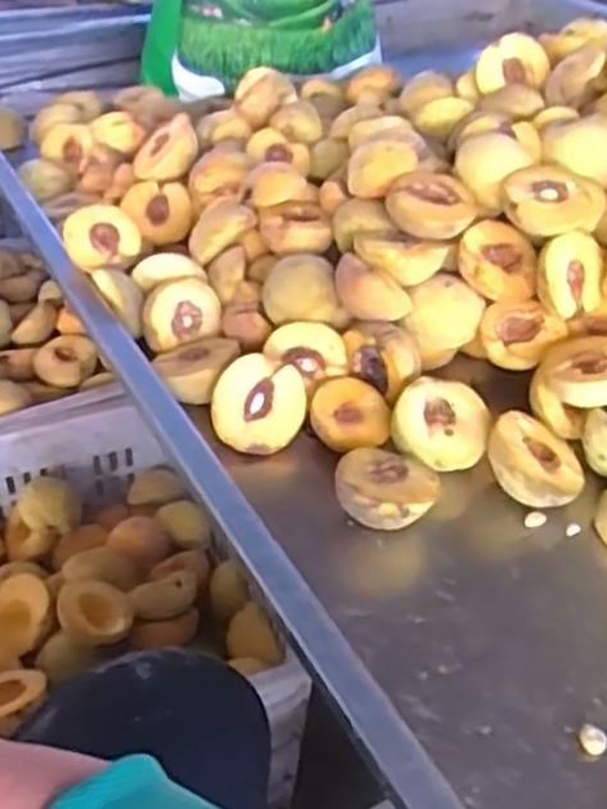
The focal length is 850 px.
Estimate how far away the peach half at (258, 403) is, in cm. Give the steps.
Edge pixels: (258, 353), (258, 455)
True size ≈ 7.6 cm
Size in pixels = 455 - 353 = 102 px
Distance from the camera = focal length · true size / size in pixels = 850 · 7.6 / 102 = 63.3 cm
